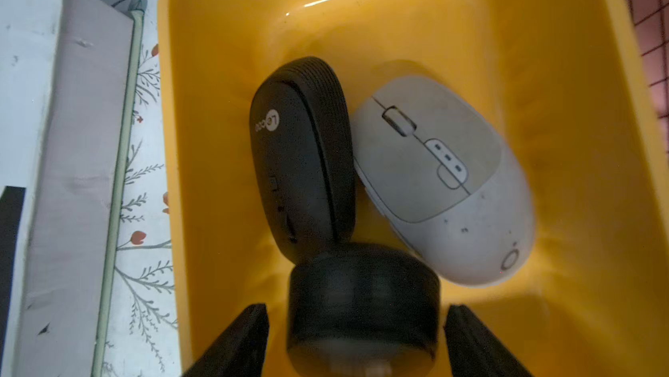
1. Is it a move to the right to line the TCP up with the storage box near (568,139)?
Yes
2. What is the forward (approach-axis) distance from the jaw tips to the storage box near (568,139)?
1.7 in
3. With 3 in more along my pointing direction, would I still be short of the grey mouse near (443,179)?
No
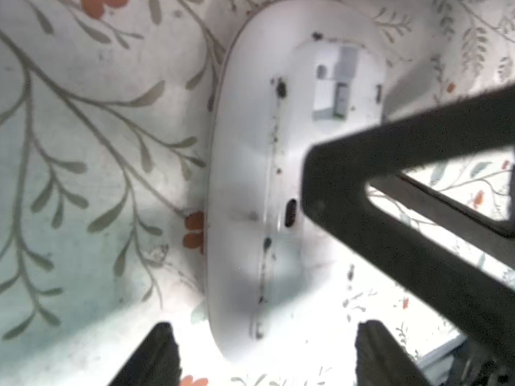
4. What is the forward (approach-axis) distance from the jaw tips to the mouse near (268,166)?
0.8 in
